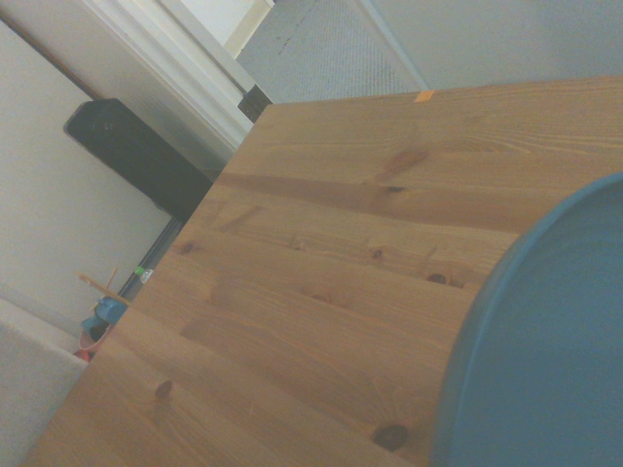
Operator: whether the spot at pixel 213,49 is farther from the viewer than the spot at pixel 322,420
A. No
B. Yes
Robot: B. Yes
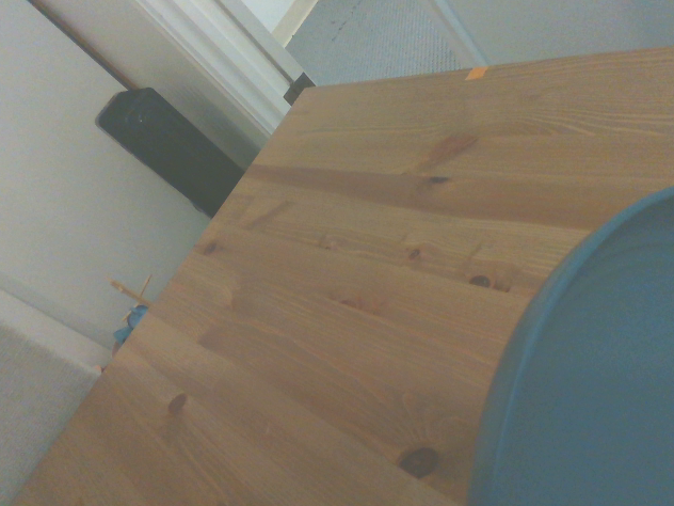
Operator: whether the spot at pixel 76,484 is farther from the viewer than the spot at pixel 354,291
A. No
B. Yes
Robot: B. Yes
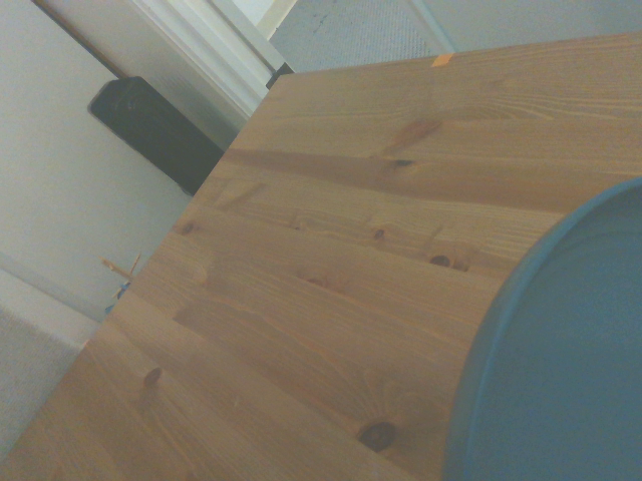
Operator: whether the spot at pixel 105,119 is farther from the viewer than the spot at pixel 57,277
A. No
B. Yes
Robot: A. No
